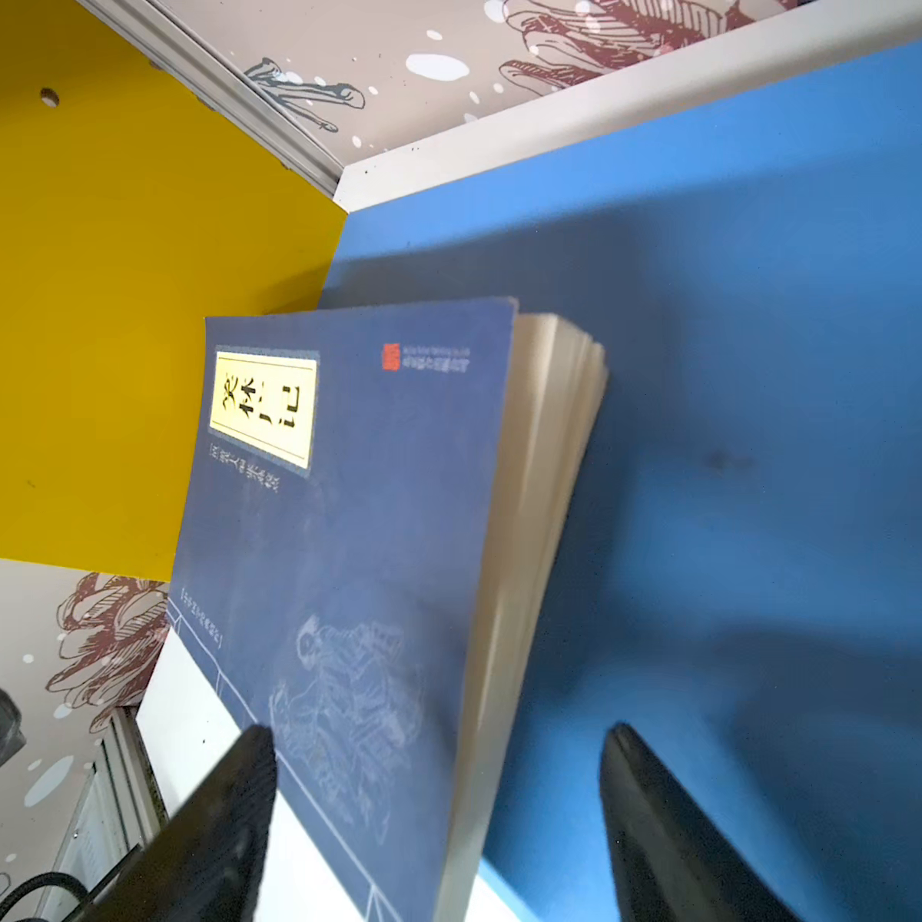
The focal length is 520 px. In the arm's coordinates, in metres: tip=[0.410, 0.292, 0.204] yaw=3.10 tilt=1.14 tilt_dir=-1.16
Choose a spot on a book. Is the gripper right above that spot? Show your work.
Book: at (396, 427)
Spot straight below the gripper: (475, 748)
Gap right in the image ≈ -0.007 m
Gap up in the image ≈ 0.065 m
Image right, in the arm's axes = (cos(yaw), sin(yaw)) = (cos(3.10), sin(3.10)) = (-0.999, 0.042)
Image up, in the arm's axes = (-sin(yaw), cos(yaw)) = (-0.042, -0.999)
Move = gap right × image right + gap up × image up = -0.007 × (-0.999, 0.042) + 0.065 × (-0.042, -0.999) = (0.004, -0.065) m
Goal = tip + move = (0.410, 0.292) + (0.004, -0.065) = (0.414, 0.227) m
Distance to move = √(0.004² + (-0.065)²) = 0.065 m
Lined up (within 0.02 m)? 0.065 ≥ 0.02, so no
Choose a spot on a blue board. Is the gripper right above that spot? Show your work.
Blue board: at (863, 590)
Spot straight below the gripper: (475, 748)
Gap right in the image ≈ 0.066 m
Gap up in the image ≈ 0.023 m
Image right, in the arm's axes = (cos(yaw), sin(yaw)) = (cos(3.10), sin(3.10)) = (-0.999, 0.042)
Image up, in the arm's axes = (-sin(yaw), cos(yaw)) = (-0.042, -0.999)
Move = gap right × image right + gap up × image up = 0.066 × (-0.999, 0.042) + 0.023 × (-0.042, -0.999) = (-0.067, -0.020) m
Goal = tip + move = (0.410, 0.292) + (-0.067, -0.020) = (0.343, 0.272) m
Distance to move = √((-0.067)² + (-0.020)²) = 0.070 m
Lined up (within 0.02 m)? 0.070 ≥ 0.02, so no
